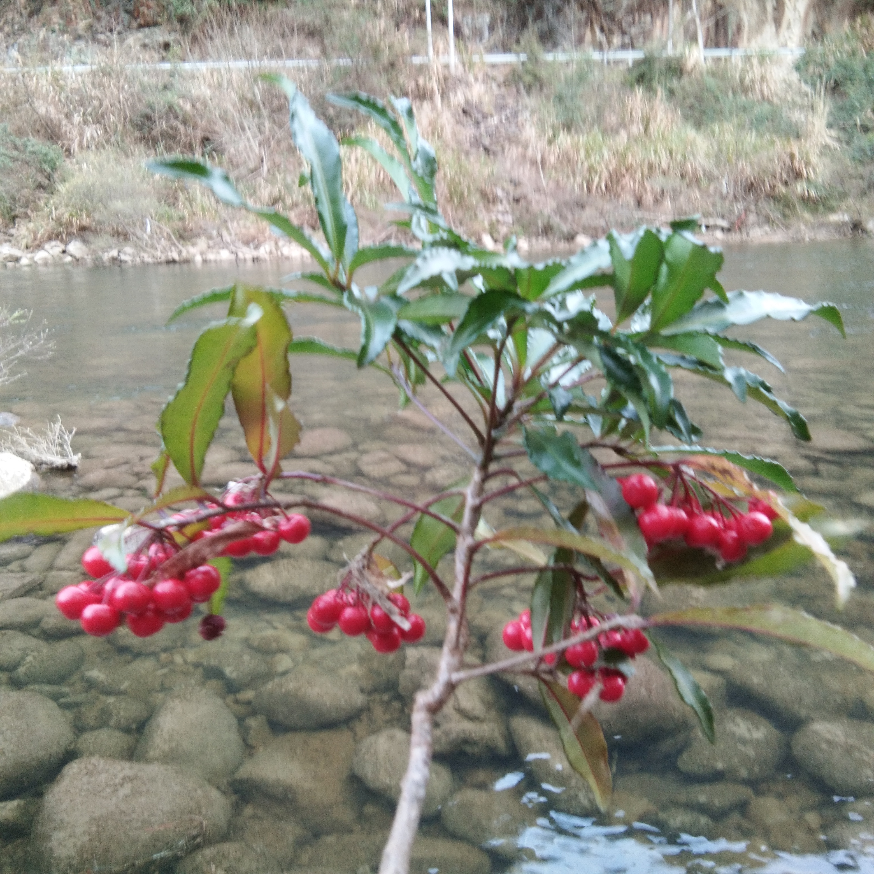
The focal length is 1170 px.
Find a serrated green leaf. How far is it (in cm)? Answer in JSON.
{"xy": [205, 392], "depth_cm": 47.3}
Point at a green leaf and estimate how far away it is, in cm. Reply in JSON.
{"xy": [320, 167], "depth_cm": 48.8}
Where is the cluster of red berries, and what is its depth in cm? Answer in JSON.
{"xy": [136, 594], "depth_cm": 47.4}
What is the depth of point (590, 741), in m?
0.558
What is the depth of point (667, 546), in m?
0.509
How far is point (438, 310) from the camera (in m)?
0.495
